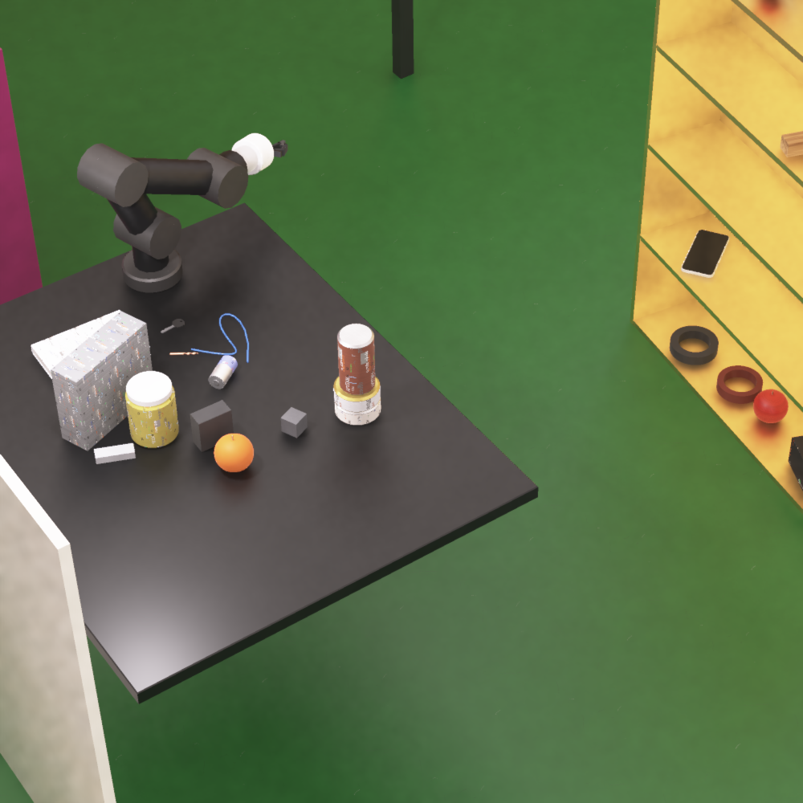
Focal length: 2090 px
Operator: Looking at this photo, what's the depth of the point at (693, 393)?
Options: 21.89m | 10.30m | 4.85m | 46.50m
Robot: 4.85m
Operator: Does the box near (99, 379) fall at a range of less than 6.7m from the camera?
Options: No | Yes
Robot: Yes
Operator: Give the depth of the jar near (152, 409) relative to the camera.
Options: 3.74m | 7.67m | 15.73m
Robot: 3.74m
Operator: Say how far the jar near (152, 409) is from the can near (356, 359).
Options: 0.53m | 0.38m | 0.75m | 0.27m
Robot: 0.38m
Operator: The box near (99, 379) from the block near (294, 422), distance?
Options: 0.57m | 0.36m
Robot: 0.36m
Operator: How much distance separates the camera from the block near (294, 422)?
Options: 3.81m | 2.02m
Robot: 3.81m
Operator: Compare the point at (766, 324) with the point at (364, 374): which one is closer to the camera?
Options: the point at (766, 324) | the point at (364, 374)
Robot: the point at (364, 374)
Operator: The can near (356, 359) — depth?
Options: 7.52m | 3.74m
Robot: 3.74m
